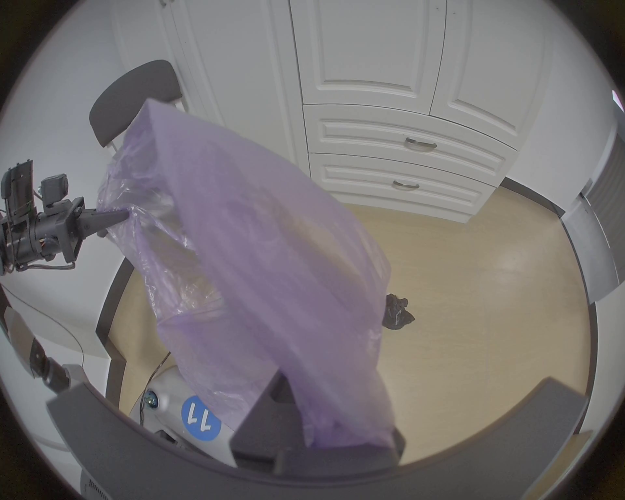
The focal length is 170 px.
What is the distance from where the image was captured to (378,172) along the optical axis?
1.974ft

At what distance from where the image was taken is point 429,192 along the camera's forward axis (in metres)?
0.60

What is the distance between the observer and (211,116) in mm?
500

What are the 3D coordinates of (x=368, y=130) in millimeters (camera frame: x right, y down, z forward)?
(186, -397, 471)

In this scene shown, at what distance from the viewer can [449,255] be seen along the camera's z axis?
60.5cm

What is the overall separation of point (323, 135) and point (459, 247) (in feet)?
2.46

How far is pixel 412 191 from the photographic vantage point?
0.63 metres

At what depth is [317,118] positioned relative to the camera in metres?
0.47

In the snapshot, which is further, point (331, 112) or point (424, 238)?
point (424, 238)

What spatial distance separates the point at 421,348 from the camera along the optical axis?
1.464 feet

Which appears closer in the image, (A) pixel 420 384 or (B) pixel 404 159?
(A) pixel 420 384

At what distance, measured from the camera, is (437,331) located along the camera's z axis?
464 mm

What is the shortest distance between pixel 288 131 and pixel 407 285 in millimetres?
714

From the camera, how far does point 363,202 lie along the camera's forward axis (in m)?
0.77

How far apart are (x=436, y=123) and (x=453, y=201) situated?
368 millimetres

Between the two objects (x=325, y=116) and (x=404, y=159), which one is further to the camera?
(x=404, y=159)

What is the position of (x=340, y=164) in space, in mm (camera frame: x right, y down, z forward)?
(112, -337, 613)

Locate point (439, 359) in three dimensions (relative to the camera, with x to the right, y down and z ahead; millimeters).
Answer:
(425, 363, 414)

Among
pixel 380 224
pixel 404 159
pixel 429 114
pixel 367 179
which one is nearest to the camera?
pixel 429 114

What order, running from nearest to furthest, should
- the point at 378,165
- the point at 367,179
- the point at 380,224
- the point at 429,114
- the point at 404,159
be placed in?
the point at 429,114 → the point at 404,159 → the point at 378,165 → the point at 367,179 → the point at 380,224

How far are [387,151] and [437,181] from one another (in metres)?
0.25

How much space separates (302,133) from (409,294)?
2.286 ft

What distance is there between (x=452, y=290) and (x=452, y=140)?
0.54 meters
